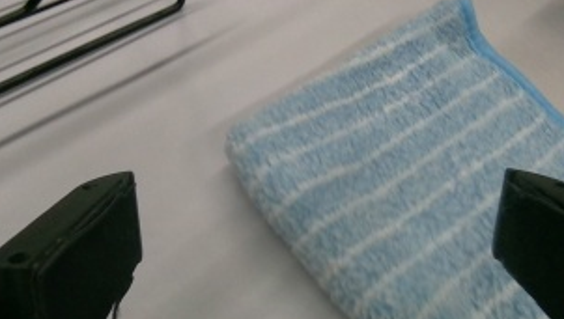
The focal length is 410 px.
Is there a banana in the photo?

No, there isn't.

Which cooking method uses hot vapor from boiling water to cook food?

Steaming

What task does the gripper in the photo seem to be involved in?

It seems to be about to handle or fold a piece of fabric.

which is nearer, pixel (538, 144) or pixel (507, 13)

pixel (538, 144)

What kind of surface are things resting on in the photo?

They are resting on a plain, smooth, whitish surface.

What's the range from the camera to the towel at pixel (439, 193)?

0.161 m

